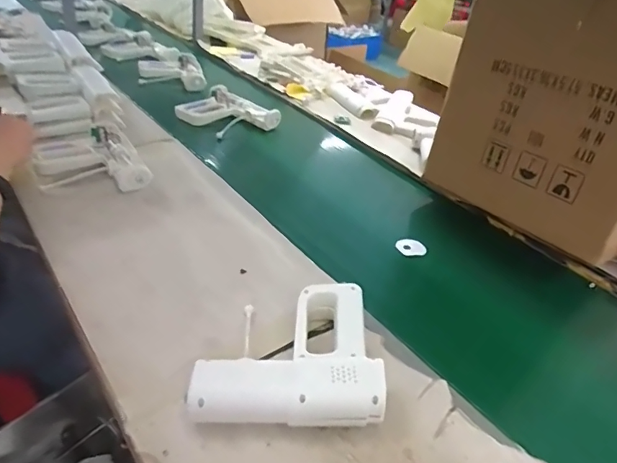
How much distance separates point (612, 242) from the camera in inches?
29.72

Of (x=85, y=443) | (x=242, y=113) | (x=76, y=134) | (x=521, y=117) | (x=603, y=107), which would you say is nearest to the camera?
(x=603, y=107)

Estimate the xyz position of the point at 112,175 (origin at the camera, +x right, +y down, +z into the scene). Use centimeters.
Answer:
(-37.8, -10.7, 91.6)

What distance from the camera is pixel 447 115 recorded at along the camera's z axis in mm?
917

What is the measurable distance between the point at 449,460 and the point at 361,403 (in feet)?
0.378

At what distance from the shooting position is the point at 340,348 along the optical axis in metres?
0.559

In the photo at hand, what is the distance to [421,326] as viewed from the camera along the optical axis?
0.826m

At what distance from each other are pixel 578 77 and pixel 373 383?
0.571 m

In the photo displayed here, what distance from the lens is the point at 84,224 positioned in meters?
0.882

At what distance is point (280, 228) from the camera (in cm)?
133.9

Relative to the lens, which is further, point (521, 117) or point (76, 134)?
point (76, 134)

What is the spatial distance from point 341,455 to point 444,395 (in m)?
0.148

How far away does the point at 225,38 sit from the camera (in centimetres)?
201.6

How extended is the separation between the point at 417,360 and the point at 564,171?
0.410 m

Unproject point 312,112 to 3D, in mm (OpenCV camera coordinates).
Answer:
(12, -353, 1407)

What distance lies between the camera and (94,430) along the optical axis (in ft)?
3.306

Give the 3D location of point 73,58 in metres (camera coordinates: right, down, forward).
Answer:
(-0.612, -0.451, 1.235)

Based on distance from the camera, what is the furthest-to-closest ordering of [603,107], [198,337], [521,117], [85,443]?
[85,443], [521,117], [603,107], [198,337]

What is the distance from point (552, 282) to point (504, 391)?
21.0 cm

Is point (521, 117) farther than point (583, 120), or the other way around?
point (521, 117)

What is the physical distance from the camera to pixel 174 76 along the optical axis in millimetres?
1486

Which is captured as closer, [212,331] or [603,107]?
[212,331]

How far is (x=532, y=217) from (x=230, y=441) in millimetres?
614
